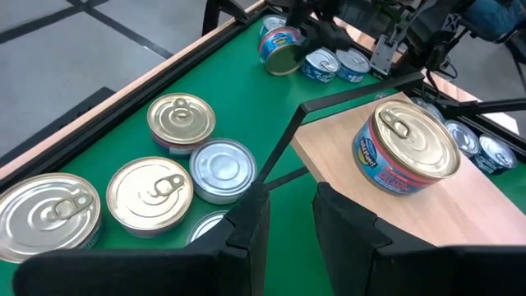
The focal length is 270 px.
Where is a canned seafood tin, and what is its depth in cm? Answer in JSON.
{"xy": [406, 150], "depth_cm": 22.4}
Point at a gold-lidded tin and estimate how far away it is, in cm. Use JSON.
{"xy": [182, 116], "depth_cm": 36.1}
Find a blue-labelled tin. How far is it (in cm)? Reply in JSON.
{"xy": [355, 68], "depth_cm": 58.6}
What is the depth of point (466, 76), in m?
2.721
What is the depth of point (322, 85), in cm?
56.4
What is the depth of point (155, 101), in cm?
35.8
